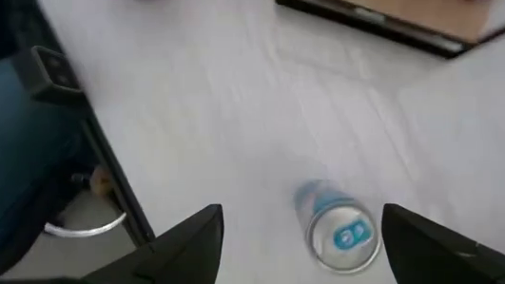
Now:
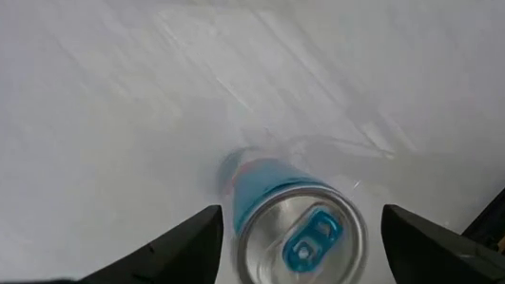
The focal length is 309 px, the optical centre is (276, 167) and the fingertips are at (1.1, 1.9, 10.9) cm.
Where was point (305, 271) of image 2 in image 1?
[343, 249]
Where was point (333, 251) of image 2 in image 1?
[362, 243]
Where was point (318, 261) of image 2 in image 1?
[351, 246]
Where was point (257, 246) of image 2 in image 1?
[320, 228]
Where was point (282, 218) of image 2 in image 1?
[339, 217]
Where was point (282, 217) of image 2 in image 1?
[339, 217]
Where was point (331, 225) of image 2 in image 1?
[364, 229]
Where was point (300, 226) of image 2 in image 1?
[346, 224]
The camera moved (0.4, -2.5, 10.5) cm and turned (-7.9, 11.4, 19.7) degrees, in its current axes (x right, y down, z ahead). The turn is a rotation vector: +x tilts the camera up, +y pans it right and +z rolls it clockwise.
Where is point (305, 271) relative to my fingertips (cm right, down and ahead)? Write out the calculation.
Same point in image 1: (343, 249)
Lens distortion: small
With the camera's turn undone = (343, 249) rotated by (7.9, -11.4, -19.7) degrees = (296, 188)
Disparity in y = 188 − 271 = -83 px
Pixels from centre = 188 − 167 = 21 px
Depth = (focal length × move down − pixels from centre × move ahead) ÷ disparity = (309 × (-2.5) − 21 × 10.5) ÷ (-83) = (-772.5 − 220.5) ÷ (-83) = -993 ÷ (-83) = 12.0 cm
Right of the camera = (x − centre x) × depth ÷ focal length = (305 − 276) × 12.0 ÷ 309 = 1.1 cm
Down from the camera = (y − centre y) × depth ÷ focal length = (271 − 167) × 12.0 ÷ 309 = 4.0 cm
Offset = (right, down, depth) − fingertips = (1.1, 4.0, 12.0) − (1.1, 1.9, 10.9) = (0.0, 2.1, 1.1) cm
If I closed now, would that point be between the fingertips? no
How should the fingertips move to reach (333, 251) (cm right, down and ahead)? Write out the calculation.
Same point in image 1: (362, 243)
Lens distortion: small
With the camera's turn undone = (362, 243) rotated by (7.9, -11.4, -19.7) degrees = (311, 176)
Disparity in y = 176 − 251 = -75 px
Pixels from centre = 176 − 167 = 9 px
Depth = (focal length × move down − pixels from centre × move ahead) ÷ disparity = (309 × (-2.5) − 9 × 10.5) ÷ (-75) = (-772.5 − 94.5) ÷ (-75) = -867 ÷ (-75) = 11.6 cm
Right of the camera = (x − centre x) × depth ÷ focal length = (333 − 276) × 11.6 ÷ 309 = 2.1 cm
Down from the camera = (y − centre y) × depth ÷ focal length = (251 − 167) × 11.6 ÷ 309 = 3.2 cm
Offset = (right, down, depth) − fingertips = (2.1, 3.2, 11.6) − (1.1, 1.9, 10.9) = (1.0, 1.3, 0.7) cm
If I closed now, would that point be between the fingertips? maybe
